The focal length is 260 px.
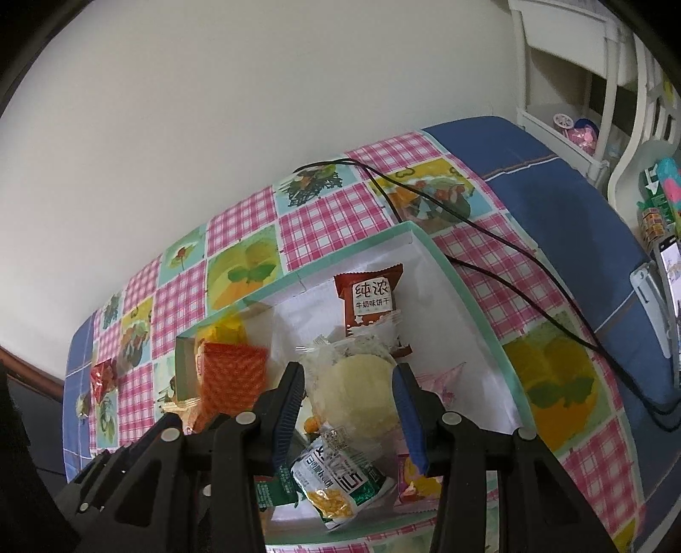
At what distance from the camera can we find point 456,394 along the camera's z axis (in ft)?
0.585

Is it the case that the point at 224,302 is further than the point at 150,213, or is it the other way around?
the point at 150,213

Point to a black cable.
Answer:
(488, 233)

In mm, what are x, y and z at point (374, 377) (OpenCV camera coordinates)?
(18, 48, 156)

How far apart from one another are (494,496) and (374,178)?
0.364 m

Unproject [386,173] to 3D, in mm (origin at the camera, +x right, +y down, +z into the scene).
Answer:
(53, -165, 311)

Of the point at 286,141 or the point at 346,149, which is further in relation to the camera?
the point at 346,149

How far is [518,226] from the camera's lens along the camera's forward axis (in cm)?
23.0

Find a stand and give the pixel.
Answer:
(664, 289)

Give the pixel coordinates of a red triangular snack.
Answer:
(101,376)

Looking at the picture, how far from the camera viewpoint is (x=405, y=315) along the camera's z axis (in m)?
0.220

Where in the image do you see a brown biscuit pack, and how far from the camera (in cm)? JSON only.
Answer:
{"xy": [370, 302], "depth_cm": 20.9}

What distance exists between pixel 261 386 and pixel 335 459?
0.082 metres

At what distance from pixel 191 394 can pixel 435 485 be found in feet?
0.821

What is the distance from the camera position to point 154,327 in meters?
0.318

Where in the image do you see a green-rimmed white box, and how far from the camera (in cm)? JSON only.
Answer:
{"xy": [465, 295], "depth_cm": 19.1}

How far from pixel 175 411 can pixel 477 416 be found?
9.89 inches

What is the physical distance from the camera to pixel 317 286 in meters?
0.261

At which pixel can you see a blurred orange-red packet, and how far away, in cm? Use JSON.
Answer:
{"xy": [232, 378], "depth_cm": 18.9}

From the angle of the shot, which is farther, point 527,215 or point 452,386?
point 527,215

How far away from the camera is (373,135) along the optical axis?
0.353 metres

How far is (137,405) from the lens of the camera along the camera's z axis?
270 mm

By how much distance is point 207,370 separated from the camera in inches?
7.30
